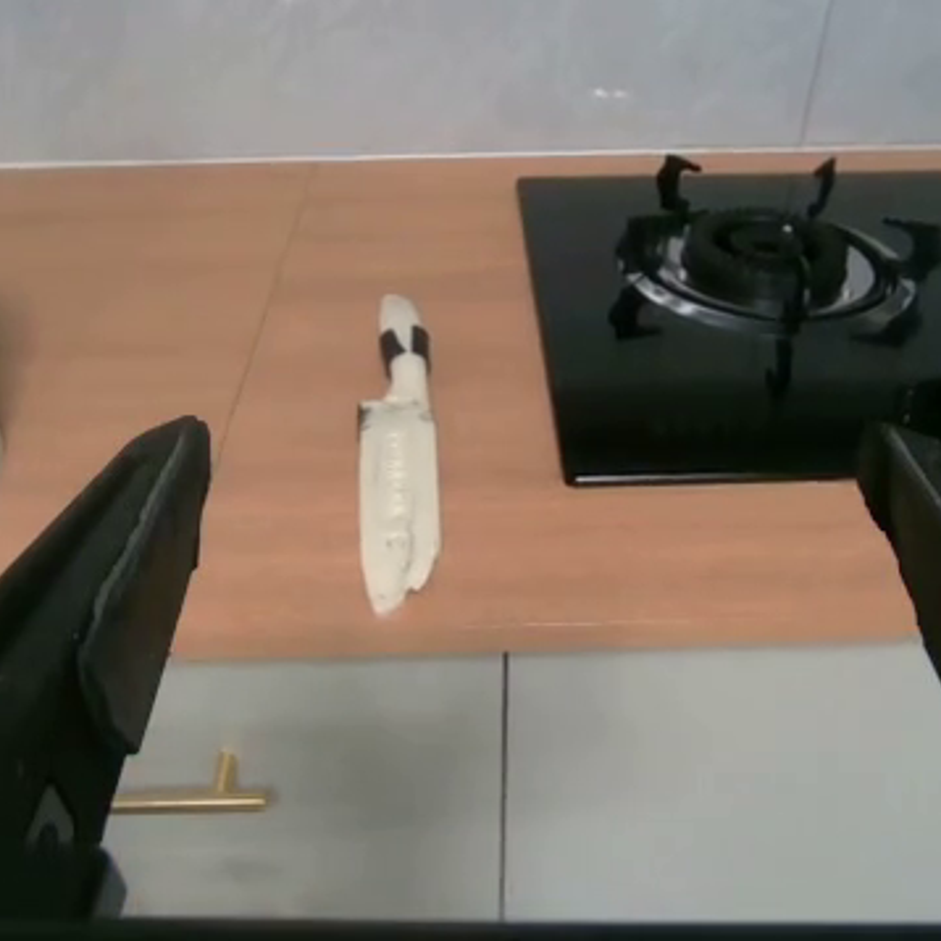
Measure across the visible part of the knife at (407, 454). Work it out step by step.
Actual size ≈ 4.3 cm
Opposite edges: (358, 454), (437, 454)
Apparent size = 437 - 358 = 79 px
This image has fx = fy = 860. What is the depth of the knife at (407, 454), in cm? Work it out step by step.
Distance from the camera = focal length * actual size / apparent size = 860 * 4.3 / 79 = 46.8 cm
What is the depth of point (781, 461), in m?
0.48
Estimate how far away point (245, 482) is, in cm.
46.4
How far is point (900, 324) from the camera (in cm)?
58.9
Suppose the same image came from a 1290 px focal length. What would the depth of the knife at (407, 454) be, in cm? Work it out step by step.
Distance from the camera = focal length * actual size / apparent size = 1290 * 4.3 / 79 = 70.2 cm
